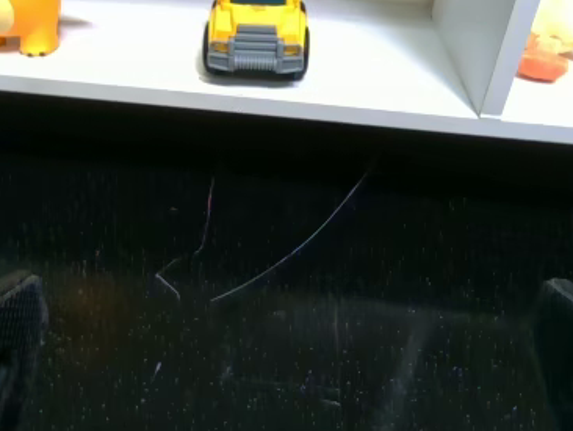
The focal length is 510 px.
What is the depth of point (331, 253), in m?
0.325
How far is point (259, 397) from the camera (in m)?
0.243
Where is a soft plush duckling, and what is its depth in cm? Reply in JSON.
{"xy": [572, 18], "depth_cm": 33.2}
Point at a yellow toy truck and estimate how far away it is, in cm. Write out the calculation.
Position in the image: (255, 28)
Opposite edges: (213, 3), (304, 9)
Apparent span = √((304 − 213)² + (9 − 3)²) = 91 px
Physical span ≈ 5.3 cm
Distance = focal length × physical span / apparent span = 510 × 5.3 / 91 = 29.7 cm
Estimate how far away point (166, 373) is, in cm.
25.2
